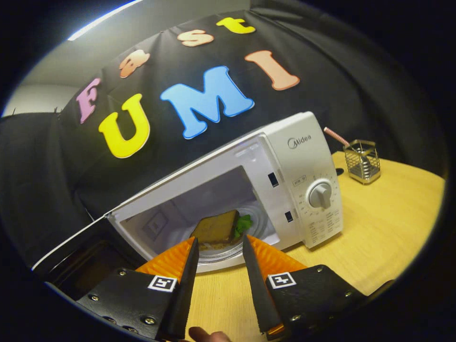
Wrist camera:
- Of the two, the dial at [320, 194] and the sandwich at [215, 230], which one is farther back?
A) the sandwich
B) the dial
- A
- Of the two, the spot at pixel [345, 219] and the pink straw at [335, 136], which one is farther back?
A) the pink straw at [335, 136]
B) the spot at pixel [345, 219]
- A
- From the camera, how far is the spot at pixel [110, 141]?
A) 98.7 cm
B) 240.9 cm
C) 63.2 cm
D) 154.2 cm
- C
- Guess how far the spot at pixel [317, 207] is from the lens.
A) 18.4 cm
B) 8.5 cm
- A
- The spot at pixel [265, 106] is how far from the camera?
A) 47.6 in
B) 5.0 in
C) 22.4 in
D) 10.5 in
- C
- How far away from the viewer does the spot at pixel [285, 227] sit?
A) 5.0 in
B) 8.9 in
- B
